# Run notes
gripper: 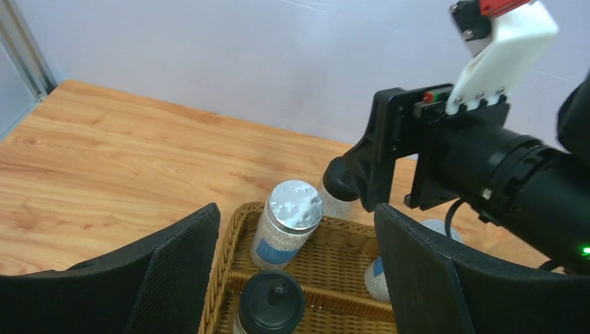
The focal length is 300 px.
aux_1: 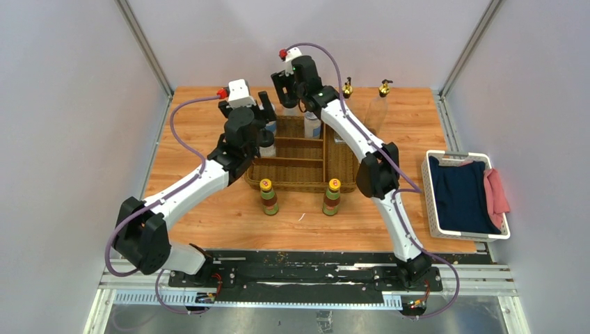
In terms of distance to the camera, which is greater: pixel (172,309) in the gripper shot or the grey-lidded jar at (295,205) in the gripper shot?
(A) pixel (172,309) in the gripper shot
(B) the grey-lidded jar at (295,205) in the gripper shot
(B) the grey-lidded jar at (295,205) in the gripper shot
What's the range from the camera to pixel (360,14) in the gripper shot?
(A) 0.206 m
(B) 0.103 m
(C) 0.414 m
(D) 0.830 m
(C) 0.414 m
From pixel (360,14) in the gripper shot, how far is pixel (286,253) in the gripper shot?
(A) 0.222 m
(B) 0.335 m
(B) 0.335 m
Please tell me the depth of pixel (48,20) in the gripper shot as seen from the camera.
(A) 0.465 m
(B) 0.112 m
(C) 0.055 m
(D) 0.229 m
(A) 0.465 m
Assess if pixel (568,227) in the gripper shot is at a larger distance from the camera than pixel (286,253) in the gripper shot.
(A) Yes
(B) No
(B) No
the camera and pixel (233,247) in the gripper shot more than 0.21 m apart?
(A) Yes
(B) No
(A) Yes
